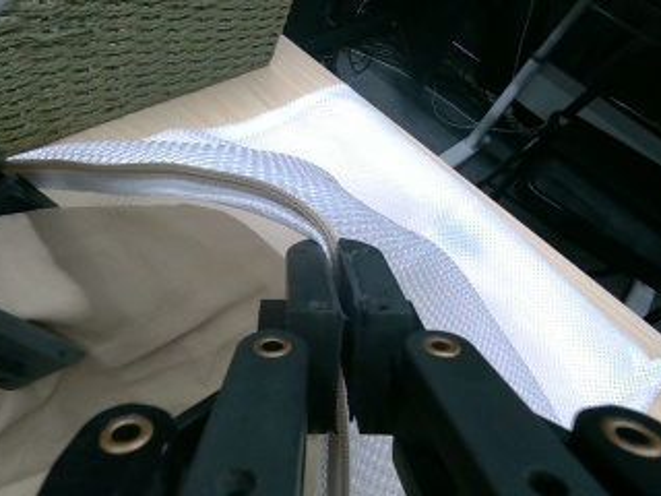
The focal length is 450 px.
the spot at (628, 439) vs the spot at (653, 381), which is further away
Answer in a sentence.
Of the spot at (628, 439) and the spot at (653, 381), the more remote from the camera is the spot at (653, 381).
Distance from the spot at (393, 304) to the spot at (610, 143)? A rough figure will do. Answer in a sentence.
As the crow flies, the spot at (610, 143) to the spot at (393, 304) is 51 in.
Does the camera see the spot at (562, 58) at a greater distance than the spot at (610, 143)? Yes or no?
yes
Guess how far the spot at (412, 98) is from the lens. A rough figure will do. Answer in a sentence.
From the viewpoint of this photo, the spot at (412, 98) is 73 in away.
